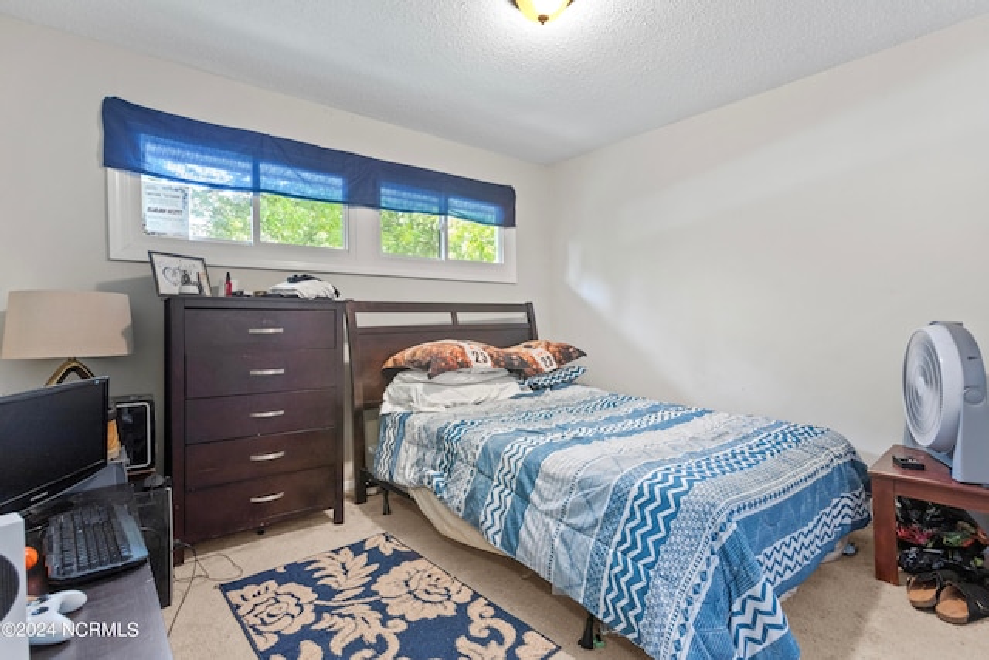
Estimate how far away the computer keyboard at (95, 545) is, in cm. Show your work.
Edge pixels: (44, 561), (142, 533)
True size ~ 23.0 cm
Apparent size = sqrt((142 - 44)**2 + (561 - 533)**2) = 102 px
Focal length ~ 490 px
Distance = focal length * true size / apparent size = 490 * 23.0 / 102 = 110.5 cm
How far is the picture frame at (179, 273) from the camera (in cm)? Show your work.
Edge pixels: (152, 273), (207, 273)
True size ~ 26.9 cm
Apparent size = 207 - 152 = 55 px
Distance = focal length * true size / apparent size = 490 * 26.9 / 55 = 239.7 cm
